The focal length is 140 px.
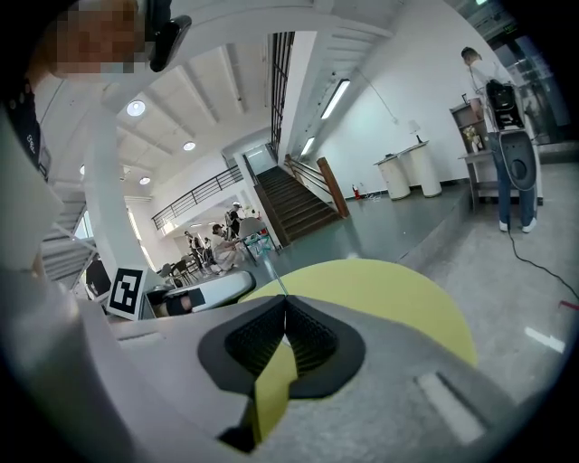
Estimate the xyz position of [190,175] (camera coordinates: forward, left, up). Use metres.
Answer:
(5.894, 5.028, 2.697)

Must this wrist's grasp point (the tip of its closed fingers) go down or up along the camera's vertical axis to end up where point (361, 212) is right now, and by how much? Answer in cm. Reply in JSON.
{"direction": "up", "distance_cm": 33.9}

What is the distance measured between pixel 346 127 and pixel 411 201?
93.69 inches

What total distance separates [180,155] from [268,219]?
23.076 ft

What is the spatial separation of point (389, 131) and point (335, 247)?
2.366 meters

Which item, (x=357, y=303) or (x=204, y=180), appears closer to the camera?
(x=357, y=303)

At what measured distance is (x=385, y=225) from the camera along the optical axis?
145.8 cm

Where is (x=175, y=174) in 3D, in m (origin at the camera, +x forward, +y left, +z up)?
(5.722, 5.907, 2.808)

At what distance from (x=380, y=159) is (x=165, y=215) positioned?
927.7 centimetres

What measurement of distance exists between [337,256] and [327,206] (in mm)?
1758

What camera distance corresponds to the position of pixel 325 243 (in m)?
1.875

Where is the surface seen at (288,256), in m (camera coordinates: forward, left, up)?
(2.079, 0.003, -0.434)

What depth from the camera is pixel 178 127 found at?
416.6 cm

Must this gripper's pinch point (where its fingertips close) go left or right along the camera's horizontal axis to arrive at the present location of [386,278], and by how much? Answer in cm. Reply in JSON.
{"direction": "right", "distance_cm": 23.6}

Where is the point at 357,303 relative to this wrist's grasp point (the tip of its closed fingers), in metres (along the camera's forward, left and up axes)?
(0.141, -0.153, -0.105)

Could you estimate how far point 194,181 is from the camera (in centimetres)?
596.3

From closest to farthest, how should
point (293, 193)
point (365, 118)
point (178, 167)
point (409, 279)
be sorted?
point (409, 279)
point (365, 118)
point (293, 193)
point (178, 167)

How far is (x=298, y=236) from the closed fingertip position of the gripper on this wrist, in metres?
2.657

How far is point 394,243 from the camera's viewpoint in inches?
41.38

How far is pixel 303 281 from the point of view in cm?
43.0

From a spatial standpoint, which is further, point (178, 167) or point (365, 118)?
point (178, 167)

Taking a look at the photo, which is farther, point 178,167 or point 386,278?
point 178,167

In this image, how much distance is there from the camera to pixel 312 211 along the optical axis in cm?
304.2

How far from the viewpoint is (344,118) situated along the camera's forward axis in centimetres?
260.8

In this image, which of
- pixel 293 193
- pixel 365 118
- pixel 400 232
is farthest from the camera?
pixel 293 193

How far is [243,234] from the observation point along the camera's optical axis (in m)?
2.079

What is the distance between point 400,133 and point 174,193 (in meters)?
8.963
